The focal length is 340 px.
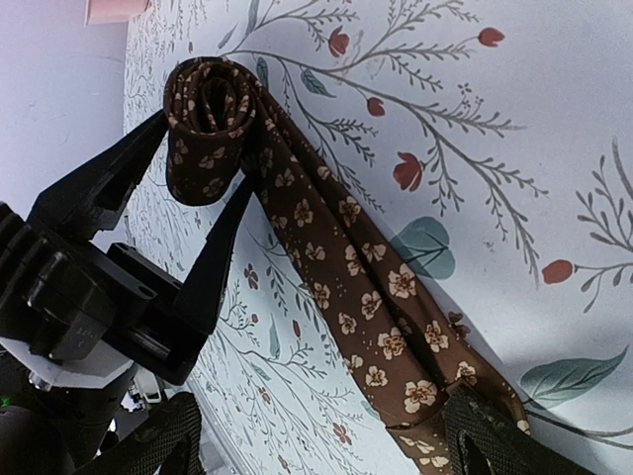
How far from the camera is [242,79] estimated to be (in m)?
0.15

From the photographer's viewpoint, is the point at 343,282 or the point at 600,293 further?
the point at 343,282

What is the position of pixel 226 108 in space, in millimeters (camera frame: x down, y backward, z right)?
(-57, -141, -41)

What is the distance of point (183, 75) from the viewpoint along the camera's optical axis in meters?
0.14

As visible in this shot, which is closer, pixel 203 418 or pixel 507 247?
pixel 507 247

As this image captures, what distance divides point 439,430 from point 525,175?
84mm

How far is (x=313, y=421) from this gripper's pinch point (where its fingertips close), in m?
0.10

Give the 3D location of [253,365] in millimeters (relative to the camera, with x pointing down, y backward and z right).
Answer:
(95, -230, -47)

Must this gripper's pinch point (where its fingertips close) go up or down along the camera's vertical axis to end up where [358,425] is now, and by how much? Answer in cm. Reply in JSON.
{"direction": "down", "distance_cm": 3.9}

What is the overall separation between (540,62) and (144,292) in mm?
157

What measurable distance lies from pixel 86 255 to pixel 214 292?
0.188ft

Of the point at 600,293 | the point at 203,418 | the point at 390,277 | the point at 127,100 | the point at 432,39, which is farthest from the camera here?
the point at 127,100

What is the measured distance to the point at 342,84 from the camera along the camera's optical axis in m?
0.11

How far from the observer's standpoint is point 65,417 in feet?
0.38

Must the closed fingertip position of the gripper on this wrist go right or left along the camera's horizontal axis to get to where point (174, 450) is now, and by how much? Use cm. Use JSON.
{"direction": "left", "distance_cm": 4.2}

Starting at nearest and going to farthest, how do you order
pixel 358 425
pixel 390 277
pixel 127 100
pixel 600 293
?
pixel 600 293, pixel 390 277, pixel 358 425, pixel 127 100

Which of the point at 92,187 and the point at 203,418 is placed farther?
the point at 203,418

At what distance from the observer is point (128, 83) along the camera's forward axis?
490 millimetres

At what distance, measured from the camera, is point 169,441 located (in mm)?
70

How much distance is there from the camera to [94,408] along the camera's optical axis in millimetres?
128

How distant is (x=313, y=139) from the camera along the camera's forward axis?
132 mm

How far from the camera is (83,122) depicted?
566 mm

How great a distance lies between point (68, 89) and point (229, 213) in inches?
25.82

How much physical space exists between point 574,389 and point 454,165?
71 millimetres

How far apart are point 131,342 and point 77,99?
0.67m

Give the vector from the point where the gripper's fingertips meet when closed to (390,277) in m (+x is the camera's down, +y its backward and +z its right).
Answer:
(-0.039, -0.013, 0.022)

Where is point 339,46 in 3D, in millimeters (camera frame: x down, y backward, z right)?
(-69, -110, 8)
